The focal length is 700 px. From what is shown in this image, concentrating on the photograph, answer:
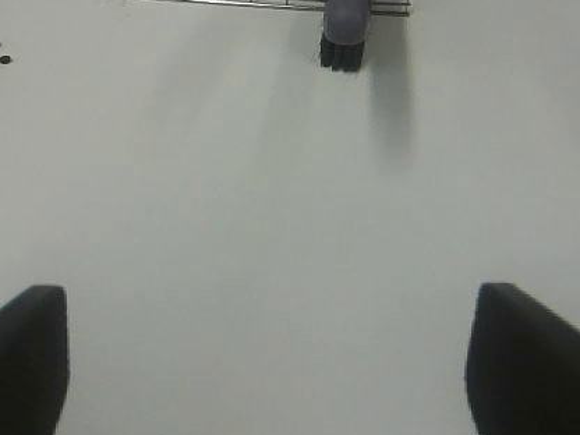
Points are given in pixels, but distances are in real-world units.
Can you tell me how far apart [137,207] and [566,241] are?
11.17 inches

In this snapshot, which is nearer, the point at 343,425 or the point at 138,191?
the point at 343,425

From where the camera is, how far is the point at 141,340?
412 mm

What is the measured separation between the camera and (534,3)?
641mm

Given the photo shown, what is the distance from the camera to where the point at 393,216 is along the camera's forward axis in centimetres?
47.3

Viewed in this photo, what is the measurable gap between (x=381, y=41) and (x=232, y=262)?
0.269m

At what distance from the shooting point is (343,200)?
48.3 cm

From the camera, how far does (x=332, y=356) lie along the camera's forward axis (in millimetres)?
407

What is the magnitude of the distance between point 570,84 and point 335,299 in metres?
0.286

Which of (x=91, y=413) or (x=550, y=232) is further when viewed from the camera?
(x=550, y=232)

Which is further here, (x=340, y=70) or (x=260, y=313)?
(x=340, y=70)

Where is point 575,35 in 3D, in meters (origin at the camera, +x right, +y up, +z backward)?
(0.248, 0.159, -0.609)

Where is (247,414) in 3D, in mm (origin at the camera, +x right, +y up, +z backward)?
(-23, -105, -385)

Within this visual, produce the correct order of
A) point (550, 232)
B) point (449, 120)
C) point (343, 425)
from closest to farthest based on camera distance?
point (343, 425) → point (550, 232) → point (449, 120)

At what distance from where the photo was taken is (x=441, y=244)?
1.502 feet

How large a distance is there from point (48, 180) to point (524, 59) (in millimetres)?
396

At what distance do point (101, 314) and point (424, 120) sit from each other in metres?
0.278

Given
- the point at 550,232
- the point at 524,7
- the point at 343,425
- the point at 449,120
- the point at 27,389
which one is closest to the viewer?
the point at 27,389

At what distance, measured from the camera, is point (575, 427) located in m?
0.090

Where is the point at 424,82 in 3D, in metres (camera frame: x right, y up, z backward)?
(0.110, 0.110, -0.566)

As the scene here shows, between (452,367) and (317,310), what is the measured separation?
0.270ft

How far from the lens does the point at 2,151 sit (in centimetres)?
51.0

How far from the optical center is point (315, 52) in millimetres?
594
